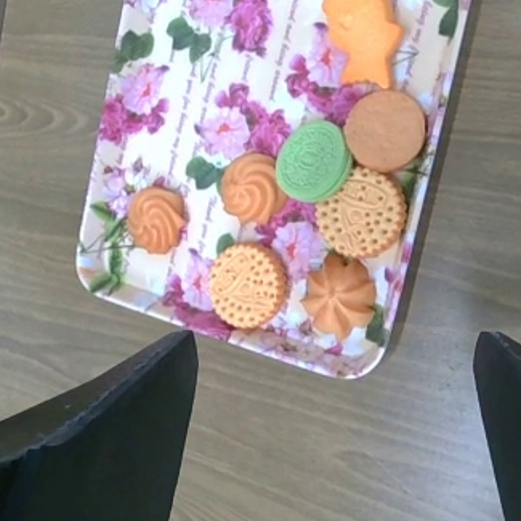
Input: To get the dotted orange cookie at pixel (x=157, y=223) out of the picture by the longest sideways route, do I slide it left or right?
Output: Right.
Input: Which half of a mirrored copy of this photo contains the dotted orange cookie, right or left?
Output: Right.
